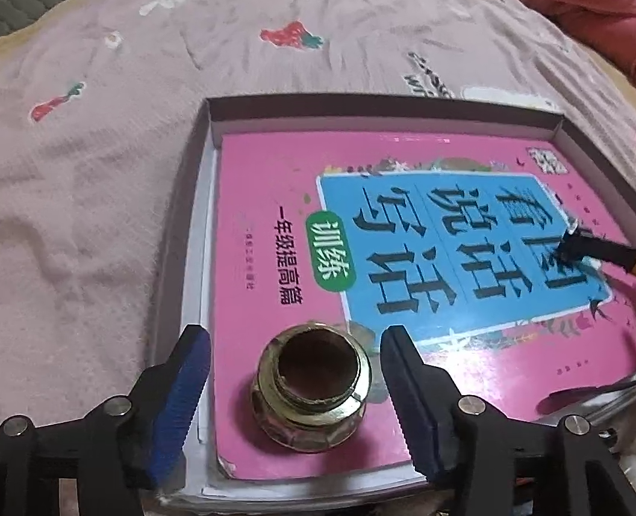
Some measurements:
> Can the camera see the pink book right now?
Yes
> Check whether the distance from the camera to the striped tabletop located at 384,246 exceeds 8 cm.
I'd need a view that shows the striped tabletop, and this one doesn't.
> If you stretched a string from the shallow tray located at 191,210 straight to the point at 571,412, how long would it be?
~20.5 cm
> How far off is the brass fitting located at 311,396 from whoever took this picture?
~11.3 cm
